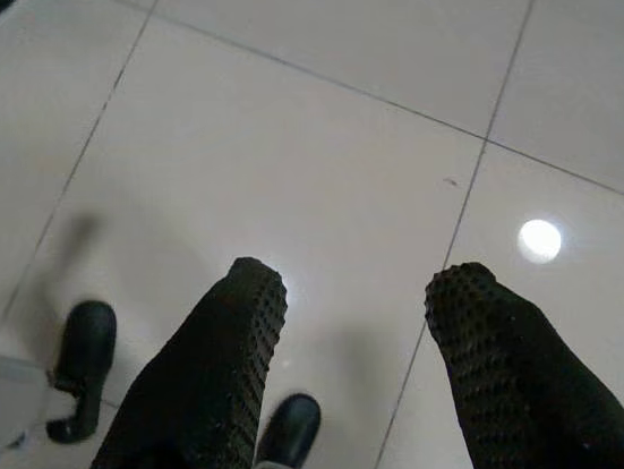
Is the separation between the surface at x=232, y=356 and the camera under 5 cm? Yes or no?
no

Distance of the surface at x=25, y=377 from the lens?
roughly 42.7 cm

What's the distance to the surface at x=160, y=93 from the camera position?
roughly 66.3 cm

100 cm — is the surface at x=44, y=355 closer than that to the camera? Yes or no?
yes

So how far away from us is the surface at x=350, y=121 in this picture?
roughly 65.8 cm

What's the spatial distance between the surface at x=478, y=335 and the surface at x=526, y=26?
roughly 75.3 cm

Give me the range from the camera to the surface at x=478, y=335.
roughly 7.4 cm

